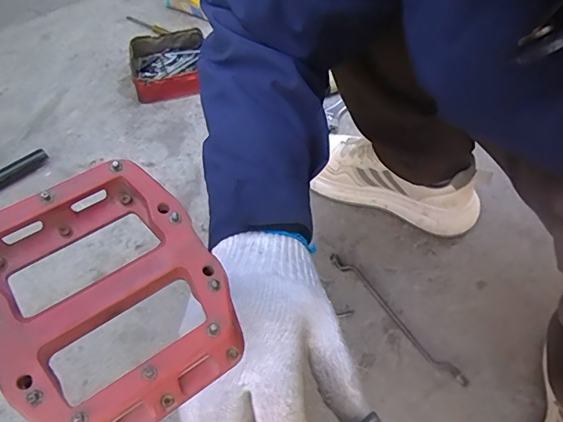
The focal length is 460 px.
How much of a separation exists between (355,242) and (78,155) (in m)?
0.492

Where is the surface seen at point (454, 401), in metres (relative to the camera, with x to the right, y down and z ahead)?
(0.197, 0.217, 0.522)

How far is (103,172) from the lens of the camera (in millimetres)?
217

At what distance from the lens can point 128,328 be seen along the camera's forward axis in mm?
577

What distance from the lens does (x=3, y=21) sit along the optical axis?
41.22 inches

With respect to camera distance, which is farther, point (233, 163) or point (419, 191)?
point (419, 191)

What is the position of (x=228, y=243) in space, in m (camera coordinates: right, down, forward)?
(-0.037, 0.022, 0.315)

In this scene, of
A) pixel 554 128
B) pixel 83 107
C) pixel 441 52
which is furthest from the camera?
pixel 83 107

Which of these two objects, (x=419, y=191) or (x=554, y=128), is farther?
(x=419, y=191)

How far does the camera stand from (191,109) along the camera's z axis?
833 millimetres

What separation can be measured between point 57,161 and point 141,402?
67.7 centimetres

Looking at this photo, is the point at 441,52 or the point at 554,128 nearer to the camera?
the point at 554,128

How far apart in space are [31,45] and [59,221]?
95.0cm

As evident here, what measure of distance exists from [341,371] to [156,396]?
129 millimetres

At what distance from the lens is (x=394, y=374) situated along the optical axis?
540 mm

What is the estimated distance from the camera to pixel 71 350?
0.552m

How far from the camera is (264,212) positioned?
1.044ft

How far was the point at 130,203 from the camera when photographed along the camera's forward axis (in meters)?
0.226

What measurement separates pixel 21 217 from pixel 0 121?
2.519ft

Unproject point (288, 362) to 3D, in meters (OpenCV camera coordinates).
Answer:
(0.004, 0.081, 0.246)

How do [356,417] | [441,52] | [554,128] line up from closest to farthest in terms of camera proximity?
[554,128] < [441,52] < [356,417]

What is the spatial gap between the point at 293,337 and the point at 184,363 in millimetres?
77

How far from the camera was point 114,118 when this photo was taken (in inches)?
32.76
